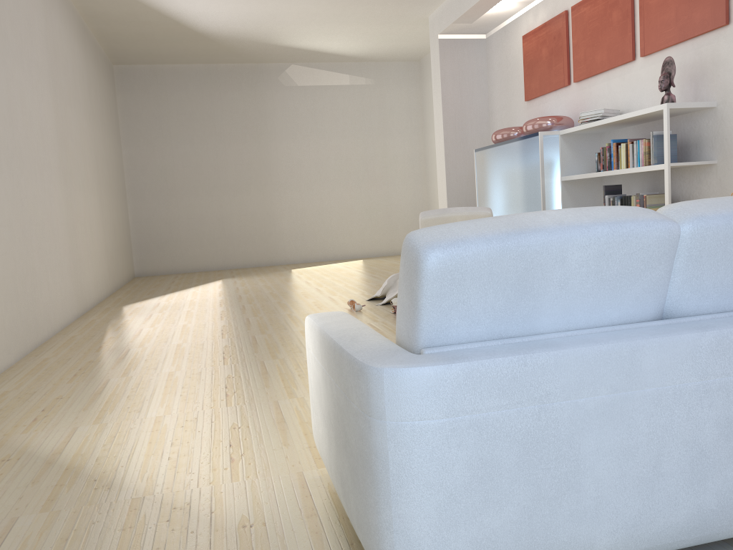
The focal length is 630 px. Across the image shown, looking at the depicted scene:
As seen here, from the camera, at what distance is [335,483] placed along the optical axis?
5.74ft

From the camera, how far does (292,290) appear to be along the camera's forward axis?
7.54m

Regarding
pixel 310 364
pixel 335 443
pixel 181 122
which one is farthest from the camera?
pixel 181 122

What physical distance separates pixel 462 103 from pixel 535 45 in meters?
1.56

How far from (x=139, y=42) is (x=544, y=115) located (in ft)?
19.7

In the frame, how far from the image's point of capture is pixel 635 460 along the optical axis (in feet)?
4.56

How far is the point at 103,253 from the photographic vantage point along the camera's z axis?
813 cm

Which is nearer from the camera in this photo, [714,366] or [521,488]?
[521,488]

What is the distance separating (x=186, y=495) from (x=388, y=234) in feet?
33.1

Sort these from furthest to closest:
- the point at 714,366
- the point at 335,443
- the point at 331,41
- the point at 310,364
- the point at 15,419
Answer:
the point at 331,41 > the point at 15,419 > the point at 310,364 > the point at 335,443 > the point at 714,366

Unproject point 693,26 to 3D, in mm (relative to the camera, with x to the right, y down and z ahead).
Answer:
(2653, -2009, 5142)

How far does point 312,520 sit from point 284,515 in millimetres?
97

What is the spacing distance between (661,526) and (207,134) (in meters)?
10.7

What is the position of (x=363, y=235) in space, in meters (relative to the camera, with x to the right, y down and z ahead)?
(-0.05, -0.73, 11.88)

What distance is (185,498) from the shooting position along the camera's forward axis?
6.72 ft

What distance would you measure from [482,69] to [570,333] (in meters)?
8.20

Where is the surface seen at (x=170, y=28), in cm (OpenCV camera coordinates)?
(-274, -343, 884)

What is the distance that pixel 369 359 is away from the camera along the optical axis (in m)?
1.34

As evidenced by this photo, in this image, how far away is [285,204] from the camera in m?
11.5

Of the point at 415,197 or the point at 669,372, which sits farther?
the point at 415,197

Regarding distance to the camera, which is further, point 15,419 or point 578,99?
point 578,99

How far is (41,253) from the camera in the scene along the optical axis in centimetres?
526

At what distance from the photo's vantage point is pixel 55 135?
613cm
